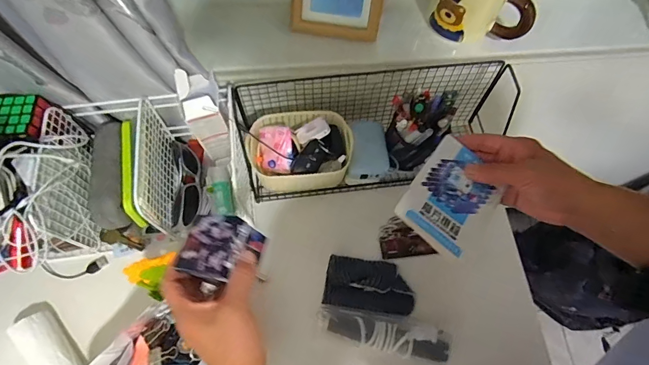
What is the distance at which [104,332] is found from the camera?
0.53 metres

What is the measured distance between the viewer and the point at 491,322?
53.7cm

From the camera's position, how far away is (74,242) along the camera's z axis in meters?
0.51

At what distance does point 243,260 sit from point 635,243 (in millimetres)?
354

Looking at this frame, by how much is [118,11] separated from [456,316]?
0.56 metres

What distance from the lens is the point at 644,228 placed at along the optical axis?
0.32 meters

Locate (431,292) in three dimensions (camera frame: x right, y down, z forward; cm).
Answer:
(16.0, 16.4, 55.5)

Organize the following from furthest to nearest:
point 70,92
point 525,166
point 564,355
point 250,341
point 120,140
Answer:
point 564,355
point 120,140
point 70,92
point 525,166
point 250,341

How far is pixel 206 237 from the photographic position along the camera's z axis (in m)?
0.35

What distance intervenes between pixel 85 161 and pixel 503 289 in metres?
0.61

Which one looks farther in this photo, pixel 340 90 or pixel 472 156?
pixel 340 90

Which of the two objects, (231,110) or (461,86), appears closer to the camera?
(231,110)

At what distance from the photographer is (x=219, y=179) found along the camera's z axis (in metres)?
0.57

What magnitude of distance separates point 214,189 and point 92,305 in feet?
0.79

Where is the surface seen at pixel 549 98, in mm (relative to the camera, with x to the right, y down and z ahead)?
(613, -230, 1014)

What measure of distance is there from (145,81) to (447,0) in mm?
399

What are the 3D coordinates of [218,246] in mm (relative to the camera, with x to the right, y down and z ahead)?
(-97, 59, 341)

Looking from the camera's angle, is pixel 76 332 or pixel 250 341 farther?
pixel 76 332

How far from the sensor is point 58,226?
0.48m

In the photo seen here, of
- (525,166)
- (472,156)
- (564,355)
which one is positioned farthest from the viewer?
(564,355)

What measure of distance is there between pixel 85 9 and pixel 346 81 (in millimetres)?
320

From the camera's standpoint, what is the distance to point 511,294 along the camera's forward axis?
21.51 inches

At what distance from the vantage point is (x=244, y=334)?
0.31m
